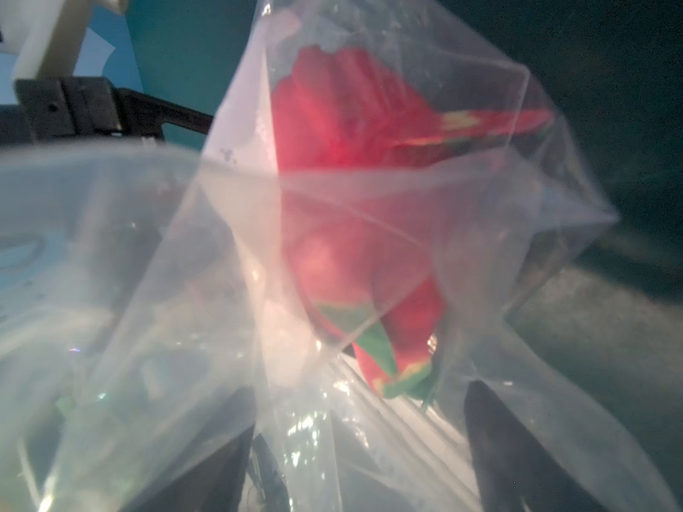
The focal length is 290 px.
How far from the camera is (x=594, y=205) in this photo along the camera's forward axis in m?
0.11

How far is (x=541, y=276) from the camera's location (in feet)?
0.42

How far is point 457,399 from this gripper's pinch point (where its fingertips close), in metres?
0.12

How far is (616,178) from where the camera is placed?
98mm

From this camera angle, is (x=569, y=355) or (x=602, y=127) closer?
(x=602, y=127)

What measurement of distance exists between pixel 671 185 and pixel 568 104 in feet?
0.13

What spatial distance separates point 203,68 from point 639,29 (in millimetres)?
336

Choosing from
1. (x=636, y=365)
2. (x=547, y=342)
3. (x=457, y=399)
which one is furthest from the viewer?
(x=457, y=399)

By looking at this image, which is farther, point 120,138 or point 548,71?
point 120,138

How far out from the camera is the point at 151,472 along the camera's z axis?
19.9cm

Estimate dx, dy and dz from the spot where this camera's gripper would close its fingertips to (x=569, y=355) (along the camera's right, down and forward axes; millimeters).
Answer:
(97, -4, 34)

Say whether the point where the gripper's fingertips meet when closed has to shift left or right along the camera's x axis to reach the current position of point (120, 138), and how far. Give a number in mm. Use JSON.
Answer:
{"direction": "left", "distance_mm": 123}

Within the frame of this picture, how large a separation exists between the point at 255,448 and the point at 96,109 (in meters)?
0.48

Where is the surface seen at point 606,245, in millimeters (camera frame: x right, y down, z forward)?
(102, -4, 107)

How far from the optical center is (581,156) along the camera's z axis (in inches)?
4.07

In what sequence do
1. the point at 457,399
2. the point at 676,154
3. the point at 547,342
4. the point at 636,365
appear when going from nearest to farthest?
the point at 676,154 < the point at 636,365 < the point at 547,342 < the point at 457,399

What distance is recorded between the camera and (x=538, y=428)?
0.15 metres

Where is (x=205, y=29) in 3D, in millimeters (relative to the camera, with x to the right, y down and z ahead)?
(-128, -199, 264)

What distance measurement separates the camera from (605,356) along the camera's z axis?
12.0 centimetres

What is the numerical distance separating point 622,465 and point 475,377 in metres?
0.07

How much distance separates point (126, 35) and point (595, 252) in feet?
2.16

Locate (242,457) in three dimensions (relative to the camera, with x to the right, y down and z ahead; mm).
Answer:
(-30, 57, 90)

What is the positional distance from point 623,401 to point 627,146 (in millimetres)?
99

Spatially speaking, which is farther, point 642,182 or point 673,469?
point 673,469

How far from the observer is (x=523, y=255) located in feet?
0.43

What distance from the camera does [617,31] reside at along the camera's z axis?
0.09 meters

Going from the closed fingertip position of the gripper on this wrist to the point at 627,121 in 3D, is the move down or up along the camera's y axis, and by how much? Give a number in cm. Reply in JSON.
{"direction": "up", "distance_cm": 8.9}
